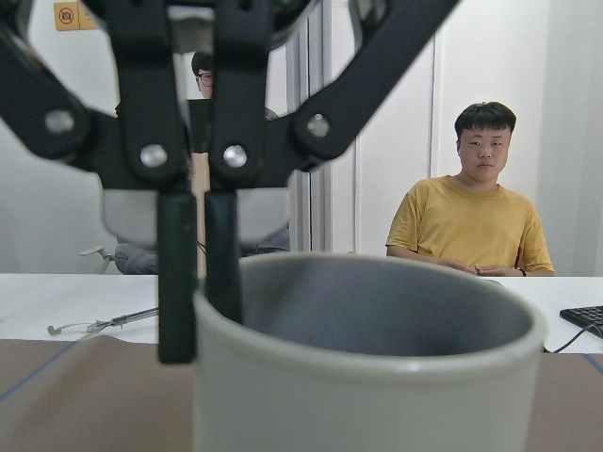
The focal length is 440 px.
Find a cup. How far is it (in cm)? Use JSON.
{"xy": [308, 360], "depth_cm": 8.6}
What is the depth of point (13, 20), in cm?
10.3
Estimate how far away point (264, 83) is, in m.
0.105
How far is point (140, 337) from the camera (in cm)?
96.2
